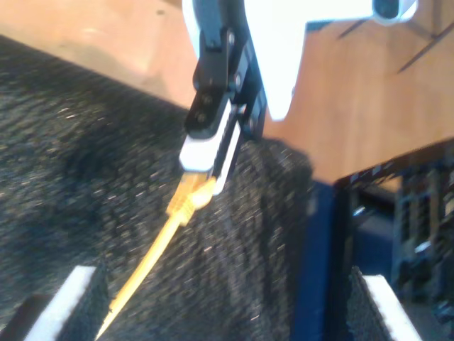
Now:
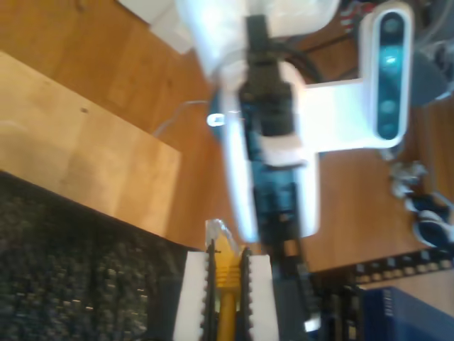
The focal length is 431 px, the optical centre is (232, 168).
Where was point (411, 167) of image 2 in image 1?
out of view
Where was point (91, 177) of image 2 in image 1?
[172, 78]
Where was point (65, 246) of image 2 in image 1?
[150, 135]
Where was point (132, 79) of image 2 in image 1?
out of view
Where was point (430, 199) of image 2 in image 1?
out of view
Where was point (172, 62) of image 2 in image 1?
out of view
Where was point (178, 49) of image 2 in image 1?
out of view
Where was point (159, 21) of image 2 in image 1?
out of view
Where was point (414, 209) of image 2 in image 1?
out of view
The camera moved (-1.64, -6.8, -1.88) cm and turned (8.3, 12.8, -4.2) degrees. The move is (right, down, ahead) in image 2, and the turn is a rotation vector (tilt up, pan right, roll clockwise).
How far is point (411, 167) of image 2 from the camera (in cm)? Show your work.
Match in image 1: out of view, so can't triangulate
Estimated depth ~ 255.9 cm
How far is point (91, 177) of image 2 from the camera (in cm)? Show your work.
Match in image 1: (172, 78)
Lens distortion: small
Without the rotation = (172, 78) rotated by (-8.3, -12.8, 4.2) degrees = (76, 131)
Parallax in y = 131 - 177 = -46 px
Pixels from centre = 131 - 168 = -37 px
Depth = (focal length * move down - pixels from centre * move ahead) / parallax = (431 * (-6.8) - (-37) * (-1.88)) / (-46) = (-2930.8 - 69.56) / (-46) = -3000.36 / (-46) = 65.2 cm
